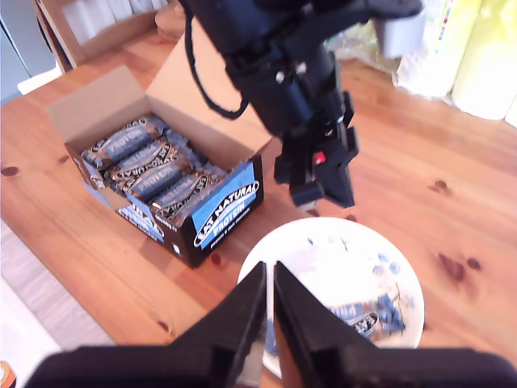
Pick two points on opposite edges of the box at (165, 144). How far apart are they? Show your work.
Real span ~ 29.3 cm
Opposite edges: (99, 78), (241, 220)
Span in the image = sqrt((241 - 99)**2 + (220 - 78)**2) = 201 px
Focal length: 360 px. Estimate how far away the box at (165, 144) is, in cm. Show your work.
Distance = focal length * real span / span in the image = 360 * 29.3 / 201 = 52.5 cm
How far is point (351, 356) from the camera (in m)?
0.055
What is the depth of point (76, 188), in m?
0.559
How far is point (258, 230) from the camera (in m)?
0.487
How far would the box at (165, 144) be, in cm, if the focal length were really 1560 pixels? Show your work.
Distance = focal length * real span / span in the image = 1560 * 29.3 / 201 = 227.4 cm
